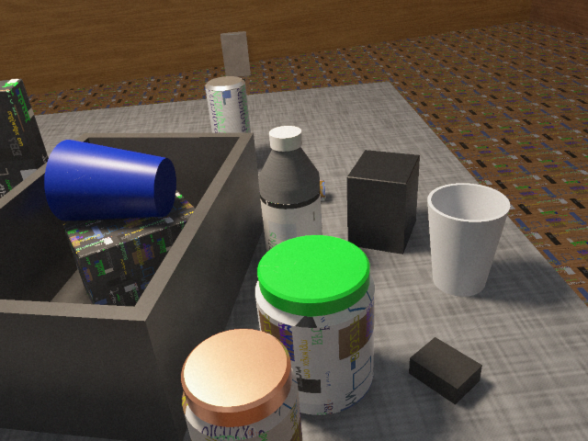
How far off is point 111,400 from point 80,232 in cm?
18.4

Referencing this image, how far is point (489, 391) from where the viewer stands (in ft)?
1.33

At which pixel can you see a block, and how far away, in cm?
[445,369], 40.5 cm

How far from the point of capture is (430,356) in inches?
16.44

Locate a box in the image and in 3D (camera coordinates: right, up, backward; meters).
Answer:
[382,200], at (0.091, 0.020, -0.542)

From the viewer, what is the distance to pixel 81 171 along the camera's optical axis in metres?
0.47

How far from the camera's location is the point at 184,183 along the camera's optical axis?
23.86 inches

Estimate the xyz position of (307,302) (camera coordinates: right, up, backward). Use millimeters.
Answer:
(9, -53, -340)

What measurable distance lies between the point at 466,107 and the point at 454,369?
2.51 m

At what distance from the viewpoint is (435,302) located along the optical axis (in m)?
0.50

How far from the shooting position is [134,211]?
487 millimetres

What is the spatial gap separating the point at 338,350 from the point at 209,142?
0.30 meters

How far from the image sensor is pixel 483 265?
481 millimetres

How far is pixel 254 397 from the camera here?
0.868ft

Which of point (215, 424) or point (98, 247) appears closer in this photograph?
point (215, 424)

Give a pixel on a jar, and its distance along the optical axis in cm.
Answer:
[321,318], 34.8 cm

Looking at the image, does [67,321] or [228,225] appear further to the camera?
[228,225]

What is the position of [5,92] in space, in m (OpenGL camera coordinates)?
(-0.272, 0.121, -0.500)

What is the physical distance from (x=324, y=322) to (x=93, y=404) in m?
0.18

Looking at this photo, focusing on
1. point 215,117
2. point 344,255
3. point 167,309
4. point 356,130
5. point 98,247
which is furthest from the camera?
point 356,130

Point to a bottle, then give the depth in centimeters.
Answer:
[288,189], 48.8 centimeters
